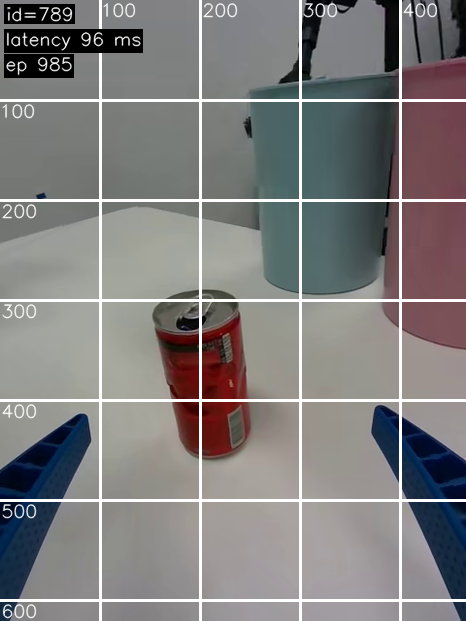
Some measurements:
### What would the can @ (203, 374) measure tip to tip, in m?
0.112

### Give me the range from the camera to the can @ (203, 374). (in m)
0.222

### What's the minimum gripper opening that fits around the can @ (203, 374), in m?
0.050

